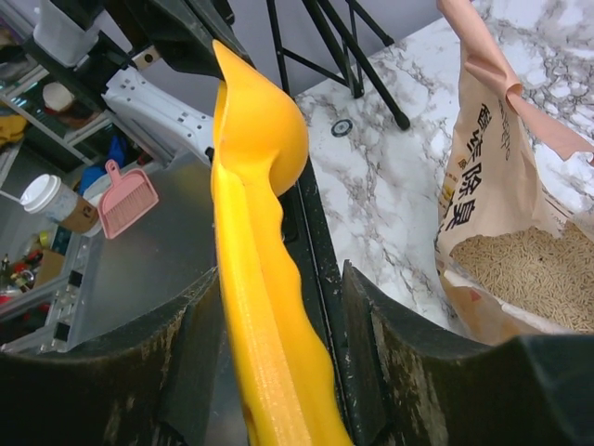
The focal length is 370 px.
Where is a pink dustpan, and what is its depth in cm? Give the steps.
Position in the image: (125, 195)
Edges: (98, 210), (145, 173)
Span in the image = √((145 − 98)² + (210 − 173)²) = 60 px
Real span ≈ 13.7 cm
Depth = focal length × real span / span in the image = 370 × 13.7 / 60 = 84.5 cm
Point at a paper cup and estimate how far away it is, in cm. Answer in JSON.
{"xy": [42, 195], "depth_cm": 72.1}
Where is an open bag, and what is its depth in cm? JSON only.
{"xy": [483, 186], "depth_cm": 23.5}
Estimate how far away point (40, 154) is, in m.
2.613
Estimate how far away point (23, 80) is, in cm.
197.6
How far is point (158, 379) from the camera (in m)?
0.075
